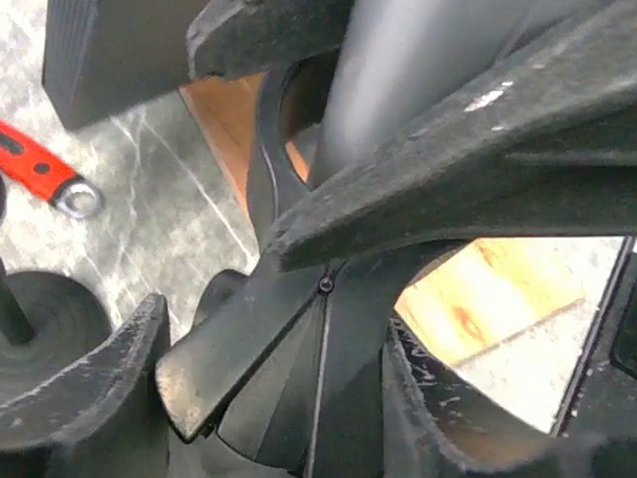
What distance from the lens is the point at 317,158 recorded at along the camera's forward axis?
0.113m

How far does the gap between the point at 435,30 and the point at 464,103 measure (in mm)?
12

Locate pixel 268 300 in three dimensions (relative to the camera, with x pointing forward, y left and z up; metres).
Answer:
(0.110, 0.009, -0.011)

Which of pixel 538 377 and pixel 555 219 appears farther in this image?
pixel 538 377

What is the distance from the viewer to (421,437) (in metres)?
0.072

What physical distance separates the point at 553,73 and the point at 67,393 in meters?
0.077

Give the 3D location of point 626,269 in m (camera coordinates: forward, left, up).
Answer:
(0.536, -0.268, -0.027)

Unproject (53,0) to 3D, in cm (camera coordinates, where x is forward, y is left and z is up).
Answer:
(34.0, 14.9, 13.3)

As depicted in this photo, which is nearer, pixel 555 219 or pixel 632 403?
pixel 555 219

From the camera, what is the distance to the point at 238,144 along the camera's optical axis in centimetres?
52.4

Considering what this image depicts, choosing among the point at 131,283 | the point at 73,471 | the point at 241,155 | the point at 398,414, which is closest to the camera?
the point at 73,471

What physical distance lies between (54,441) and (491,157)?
61 millimetres

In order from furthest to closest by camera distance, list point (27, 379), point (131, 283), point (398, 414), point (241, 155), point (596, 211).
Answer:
point (241, 155) → point (131, 283) → point (27, 379) → point (596, 211) → point (398, 414)

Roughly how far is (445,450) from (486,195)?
4.1 centimetres

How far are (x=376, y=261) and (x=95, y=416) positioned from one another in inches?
2.22

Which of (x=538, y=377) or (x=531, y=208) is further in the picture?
(x=538, y=377)

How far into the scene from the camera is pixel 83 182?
1.585ft

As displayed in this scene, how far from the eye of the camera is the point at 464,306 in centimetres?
48.2

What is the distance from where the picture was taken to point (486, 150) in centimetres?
7.7

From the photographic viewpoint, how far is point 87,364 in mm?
99

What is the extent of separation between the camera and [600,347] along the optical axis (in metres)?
0.493

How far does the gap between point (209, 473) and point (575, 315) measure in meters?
0.318

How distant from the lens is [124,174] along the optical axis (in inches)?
19.87
